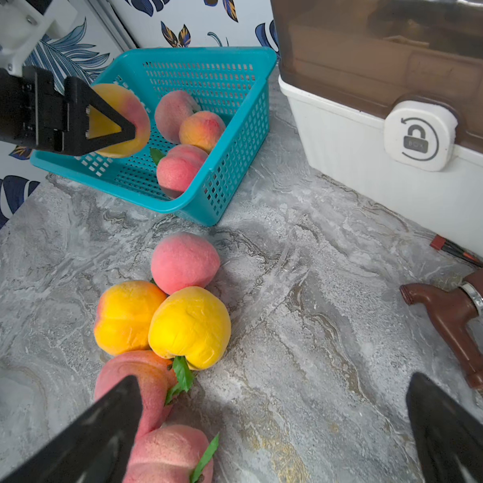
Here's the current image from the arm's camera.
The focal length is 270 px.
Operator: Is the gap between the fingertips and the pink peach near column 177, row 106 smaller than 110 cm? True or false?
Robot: true
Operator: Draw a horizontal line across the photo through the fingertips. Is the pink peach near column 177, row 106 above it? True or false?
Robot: true
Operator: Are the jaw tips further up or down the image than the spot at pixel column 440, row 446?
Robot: up
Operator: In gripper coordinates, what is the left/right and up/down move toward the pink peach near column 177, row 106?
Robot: left 16.4 cm / up 6.8 cm
